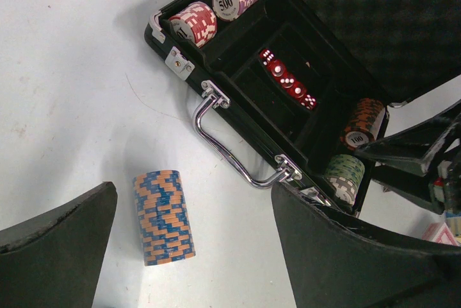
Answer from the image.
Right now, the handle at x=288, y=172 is 16.0 centimetres from the gripper tips.
